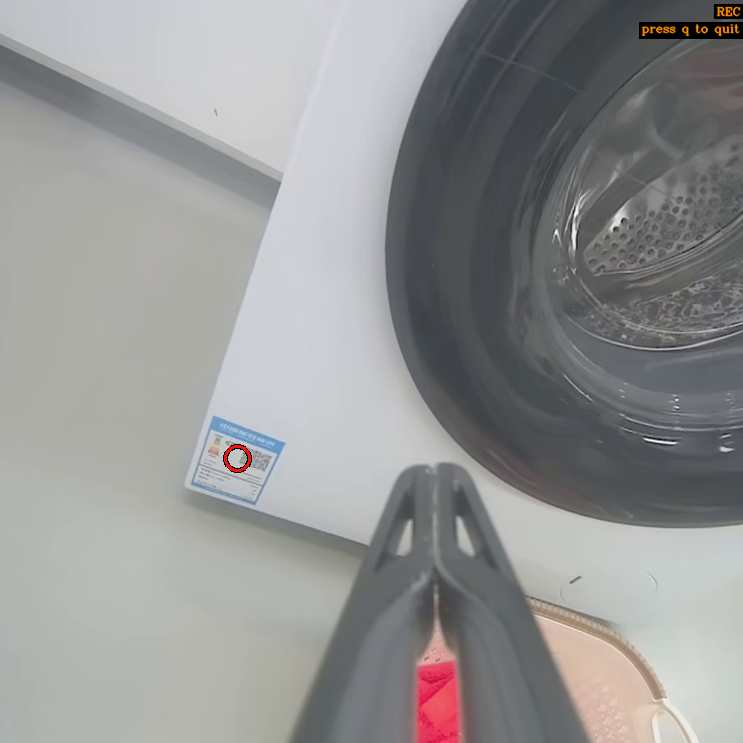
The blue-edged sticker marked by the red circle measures 6.9 centimeters across.
